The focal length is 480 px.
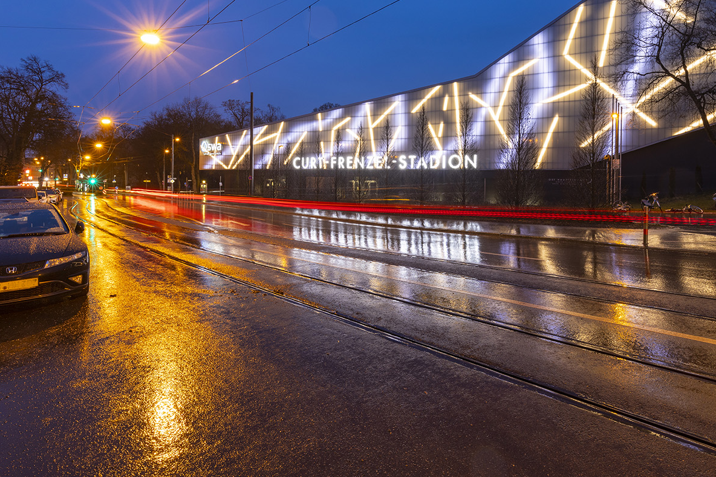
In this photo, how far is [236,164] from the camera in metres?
65.0

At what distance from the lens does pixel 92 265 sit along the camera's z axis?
11.1 m

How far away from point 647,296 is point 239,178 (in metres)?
61.7

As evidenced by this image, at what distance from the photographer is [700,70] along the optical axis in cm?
2675

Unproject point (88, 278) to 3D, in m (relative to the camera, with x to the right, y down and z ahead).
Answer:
(-3.79, 0.54, 7.23)

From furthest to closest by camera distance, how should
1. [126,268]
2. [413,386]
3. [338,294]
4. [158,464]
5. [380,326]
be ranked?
[126,268] → [338,294] → [380,326] → [413,386] → [158,464]

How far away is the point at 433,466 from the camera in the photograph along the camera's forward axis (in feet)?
10.0

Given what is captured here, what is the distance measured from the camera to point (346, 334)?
226 inches

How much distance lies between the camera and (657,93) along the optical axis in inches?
1044

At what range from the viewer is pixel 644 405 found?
12.1 feet

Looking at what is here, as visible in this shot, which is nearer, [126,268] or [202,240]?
[126,268]

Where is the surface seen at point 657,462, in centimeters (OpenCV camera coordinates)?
(189, 141, 297)

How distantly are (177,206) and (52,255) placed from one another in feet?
107

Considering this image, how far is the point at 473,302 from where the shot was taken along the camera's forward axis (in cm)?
709

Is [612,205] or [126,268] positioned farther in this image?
[612,205]

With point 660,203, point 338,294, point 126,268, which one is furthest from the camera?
point 660,203

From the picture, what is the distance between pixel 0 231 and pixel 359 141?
128ft

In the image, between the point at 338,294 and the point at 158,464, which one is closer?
the point at 158,464

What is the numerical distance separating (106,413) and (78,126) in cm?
5786

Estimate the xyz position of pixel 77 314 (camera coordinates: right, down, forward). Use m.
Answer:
(-3.78, 1.00, 6.99)

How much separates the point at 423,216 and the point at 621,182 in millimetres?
14457

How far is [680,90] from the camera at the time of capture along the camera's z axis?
2554 cm

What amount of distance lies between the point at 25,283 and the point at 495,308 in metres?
6.14
